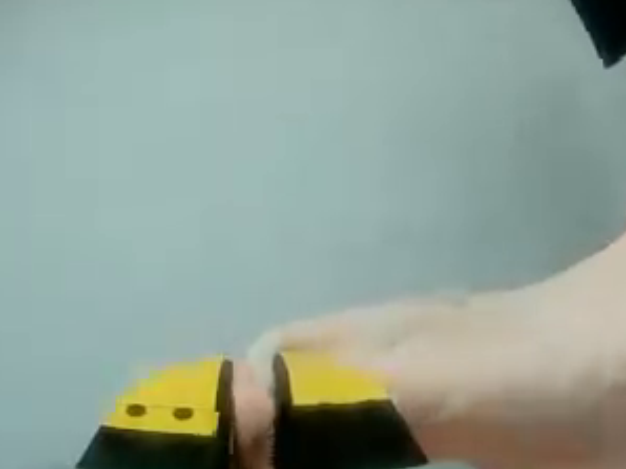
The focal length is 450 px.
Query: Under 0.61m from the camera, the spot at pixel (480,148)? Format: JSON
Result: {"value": false}
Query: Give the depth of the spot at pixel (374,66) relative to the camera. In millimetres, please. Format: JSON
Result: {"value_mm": 1004}
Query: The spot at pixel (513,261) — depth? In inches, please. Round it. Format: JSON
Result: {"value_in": 38}
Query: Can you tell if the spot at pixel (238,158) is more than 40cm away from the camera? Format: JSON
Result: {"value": true}
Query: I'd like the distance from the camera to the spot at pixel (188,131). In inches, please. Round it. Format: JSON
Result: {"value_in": 33}
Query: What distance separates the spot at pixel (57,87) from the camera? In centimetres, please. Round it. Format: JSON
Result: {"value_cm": 77}
